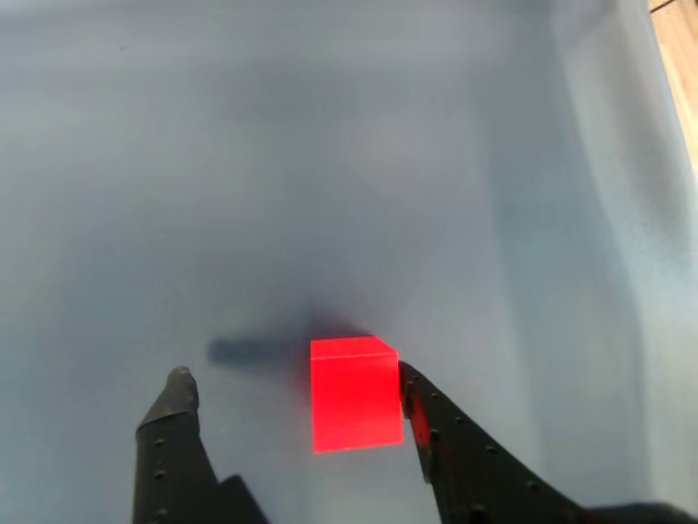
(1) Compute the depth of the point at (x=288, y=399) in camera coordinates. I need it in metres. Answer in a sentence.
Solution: Looking through the camera, the point at (x=288, y=399) is about 0.143m away.
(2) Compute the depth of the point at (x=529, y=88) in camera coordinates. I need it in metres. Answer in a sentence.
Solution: Looking through the camera, the point at (x=529, y=88) is about 0.151m away.
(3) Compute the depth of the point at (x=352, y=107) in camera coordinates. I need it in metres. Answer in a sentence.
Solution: Looking through the camera, the point at (x=352, y=107) is about 0.143m away.
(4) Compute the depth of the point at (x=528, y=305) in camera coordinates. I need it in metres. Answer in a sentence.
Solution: Looking through the camera, the point at (x=528, y=305) is about 0.153m away.
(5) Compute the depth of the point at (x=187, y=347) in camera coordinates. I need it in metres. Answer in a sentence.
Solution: Looking through the camera, the point at (x=187, y=347) is about 0.138m away.
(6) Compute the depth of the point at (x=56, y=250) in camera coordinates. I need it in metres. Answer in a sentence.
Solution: Looking through the camera, the point at (x=56, y=250) is about 0.132m away.
